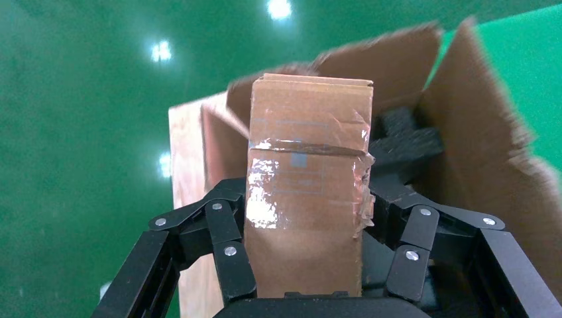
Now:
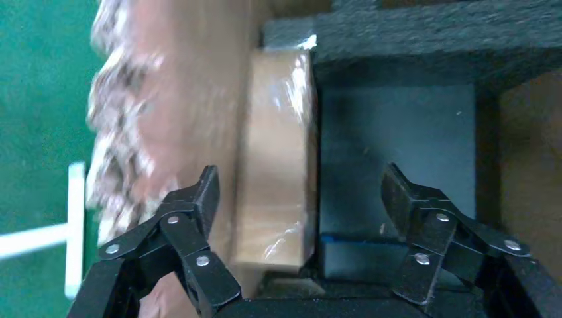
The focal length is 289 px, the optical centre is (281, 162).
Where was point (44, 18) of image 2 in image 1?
[111, 184]
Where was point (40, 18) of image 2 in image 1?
[108, 184]
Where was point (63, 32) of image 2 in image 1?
[124, 190]
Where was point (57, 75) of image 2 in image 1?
[121, 219]
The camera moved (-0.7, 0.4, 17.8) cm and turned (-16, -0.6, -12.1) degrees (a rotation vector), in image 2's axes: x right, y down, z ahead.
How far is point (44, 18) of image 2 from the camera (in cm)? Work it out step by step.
Match in image 1: (111, 184)
Lens distortion: small
With the camera's turn undone = (111, 184) rotated by (16, 0.6, 12.1) degrees = (117, 66)
Disparity in x = 117 - 44 = 73 px
Pixels from centre = 117 - 281 = -164 px
Depth = (focal length * move right - pixels from centre * move ahead) / disparity = (289 * (-0.7) - (-164) * 17.8) / 73 = (-202.3 - (-2919.2)) / 73 = 2716.9 / 73 = 37.2 cm
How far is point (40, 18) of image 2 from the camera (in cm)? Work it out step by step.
Match in image 1: (108, 184)
Lens distortion: small
With the camera's turn undone = (108, 184) rotated by (16, 0.6, 12.1) degrees = (114, 65)
Disparity in x = 114 - 40 = 74 px
Pixels from centre = 114 - 281 = -167 px
Depth = (focal length * move right - pixels from centre * move ahead) / disparity = (289 * (-0.7) - (-167) * 17.8) / 74 = (-202.3 - (-2972.6)) / 74 = 2770.3 / 74 = 37.4 cm
